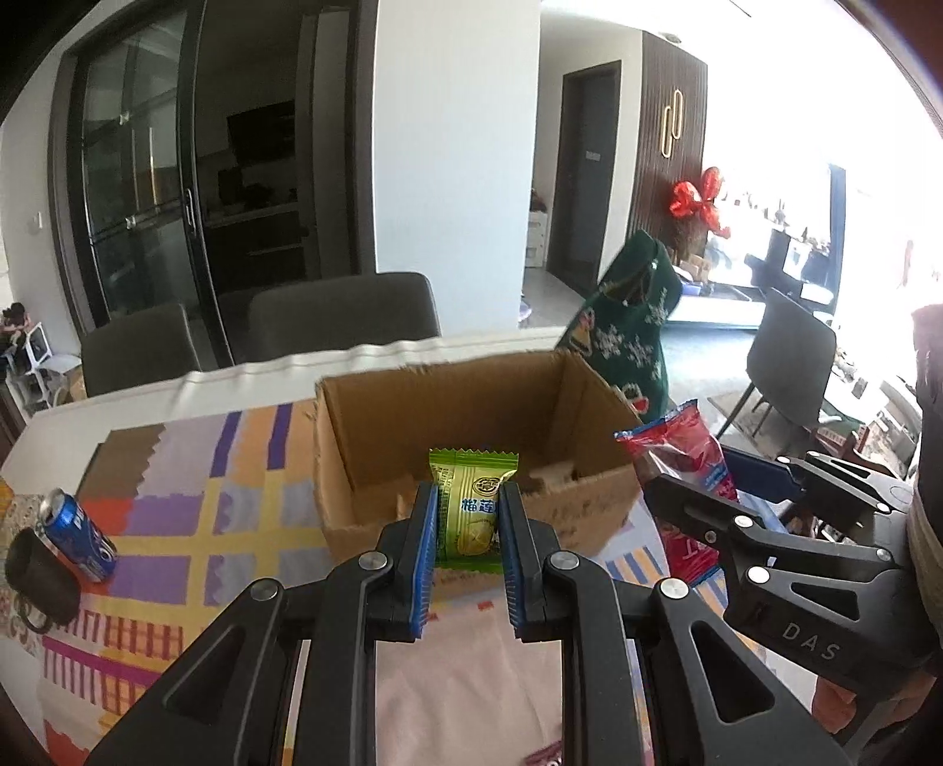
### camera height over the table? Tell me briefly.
The lens's height over the table is 31.1 centimeters.

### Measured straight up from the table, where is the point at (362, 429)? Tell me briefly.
Relative to the table, the height of the point at (362, 429) is 9.5 centimeters.

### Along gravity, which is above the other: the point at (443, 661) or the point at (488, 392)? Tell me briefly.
Of the point at (443, 661) and the point at (488, 392), the point at (488, 392) is higher.

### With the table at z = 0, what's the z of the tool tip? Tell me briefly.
The fingertips are 20.4 centimeters off the table.

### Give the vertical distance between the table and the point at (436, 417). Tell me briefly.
The point at (436, 417) is 9.5 centimeters above the table.

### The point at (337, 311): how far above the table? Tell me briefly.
The point at (337, 311) is 5.6 centimeters above the table.

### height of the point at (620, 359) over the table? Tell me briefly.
Relative to the table, the height of the point at (620, 359) is 11.7 centimeters.

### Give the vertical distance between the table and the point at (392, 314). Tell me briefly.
The point at (392, 314) is 3.8 centimeters above the table.

